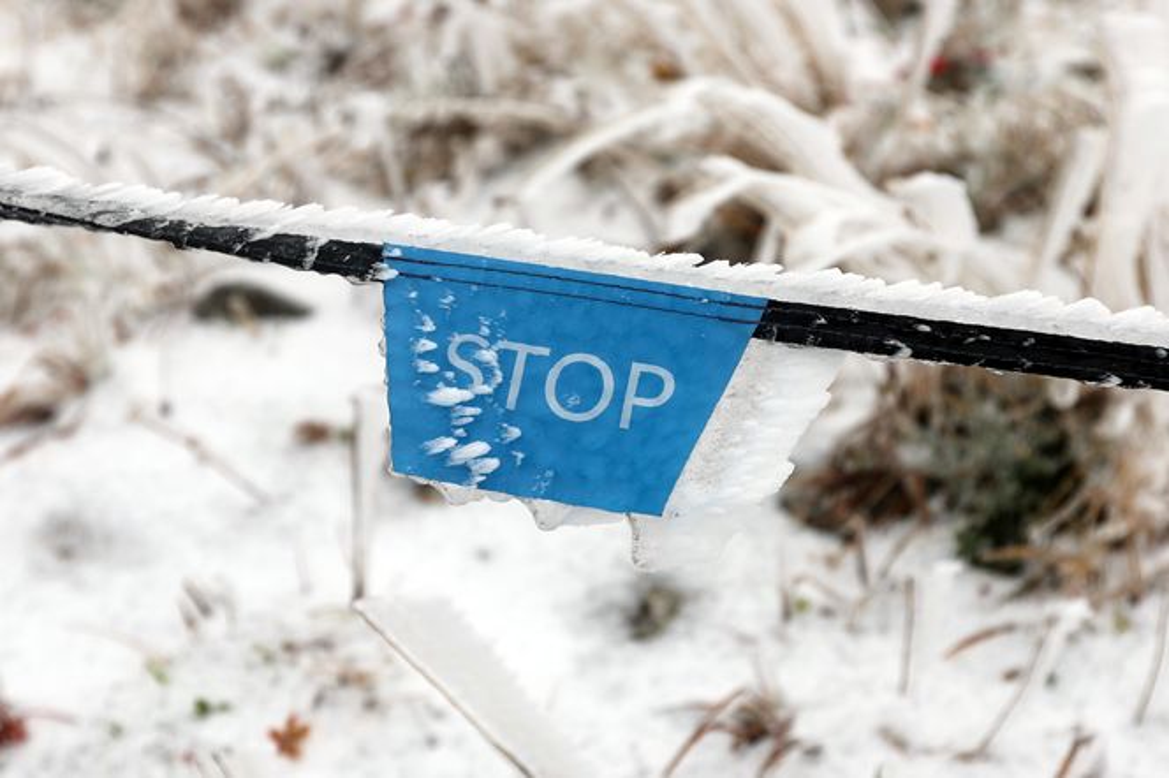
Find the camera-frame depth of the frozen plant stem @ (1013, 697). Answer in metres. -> 1.139
